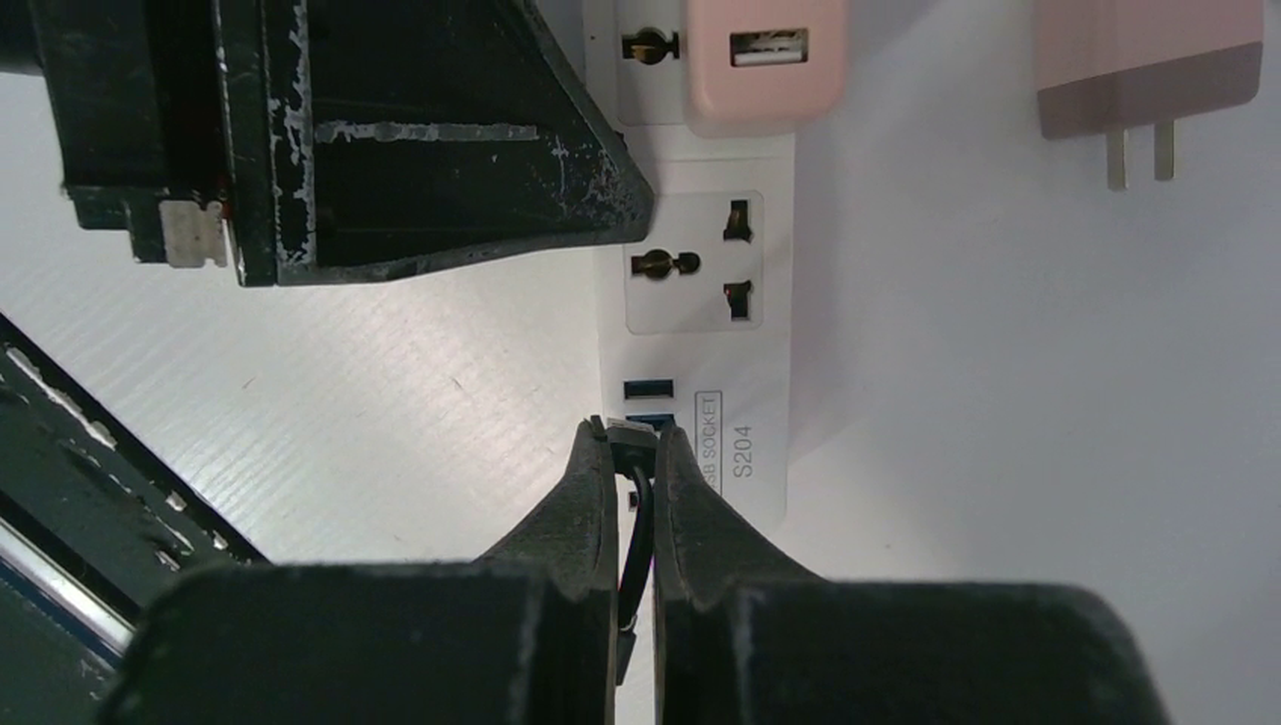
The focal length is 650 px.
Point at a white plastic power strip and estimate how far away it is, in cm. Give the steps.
Location: (700, 351)
Edge pixels: (597, 269), (792, 260)
Apparent size = sqrt((792 - 597)**2 + (269 - 260)**2) = 195 px
True size ~ 4.7 cm
Depth = focal length * true size / apparent size = 650 * 4.7 / 195 = 15.7 cm
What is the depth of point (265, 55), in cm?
8.3
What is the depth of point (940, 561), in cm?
21.8
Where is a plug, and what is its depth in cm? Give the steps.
Location: (766, 53)
Edge pixels: (688, 68), (845, 68)
Apparent size = 845 - 688 = 157 px
True size ~ 2.5 cm
Depth = focal length * true size / apparent size = 650 * 2.5 / 157 = 10.4 cm
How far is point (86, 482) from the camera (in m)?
0.202
